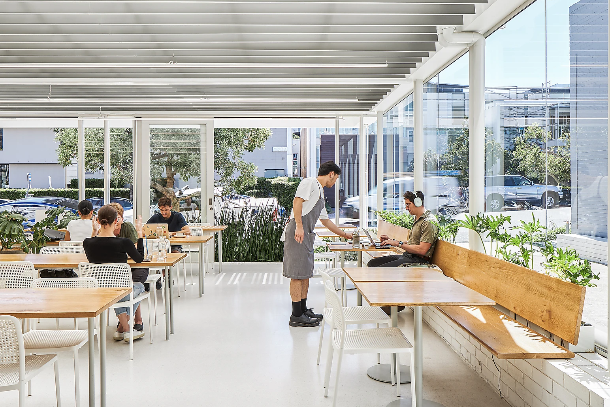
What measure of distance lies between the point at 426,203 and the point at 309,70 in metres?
2.43

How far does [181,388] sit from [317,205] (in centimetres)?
232

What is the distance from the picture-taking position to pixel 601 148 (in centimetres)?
348

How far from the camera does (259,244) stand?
10.5 meters

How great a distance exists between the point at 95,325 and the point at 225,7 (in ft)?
10.3

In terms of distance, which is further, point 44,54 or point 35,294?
point 44,54

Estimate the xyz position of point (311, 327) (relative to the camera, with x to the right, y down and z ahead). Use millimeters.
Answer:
(64, 1283, 5531)

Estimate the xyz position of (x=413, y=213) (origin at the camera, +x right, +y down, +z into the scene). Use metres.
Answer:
(1.20, 0.11, 5.98)

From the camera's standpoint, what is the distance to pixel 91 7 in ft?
15.4

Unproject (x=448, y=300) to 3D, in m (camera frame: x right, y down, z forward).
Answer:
(0.83, 0.56, 3.16)

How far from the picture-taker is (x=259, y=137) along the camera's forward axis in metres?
18.3

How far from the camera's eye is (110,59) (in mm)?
6368

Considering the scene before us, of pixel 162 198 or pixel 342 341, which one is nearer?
pixel 342 341

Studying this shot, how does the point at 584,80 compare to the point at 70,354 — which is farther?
the point at 70,354

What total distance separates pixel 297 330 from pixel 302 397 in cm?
179

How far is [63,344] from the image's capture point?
3.20m

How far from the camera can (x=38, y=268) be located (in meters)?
4.78

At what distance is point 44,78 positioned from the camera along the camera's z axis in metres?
7.09

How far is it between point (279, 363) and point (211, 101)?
6.04 metres

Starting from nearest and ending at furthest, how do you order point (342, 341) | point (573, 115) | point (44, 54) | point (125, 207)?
point (342, 341), point (573, 115), point (44, 54), point (125, 207)

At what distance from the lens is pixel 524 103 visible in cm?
450

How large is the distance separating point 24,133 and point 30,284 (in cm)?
2442

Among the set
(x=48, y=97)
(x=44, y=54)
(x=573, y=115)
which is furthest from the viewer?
(x=48, y=97)
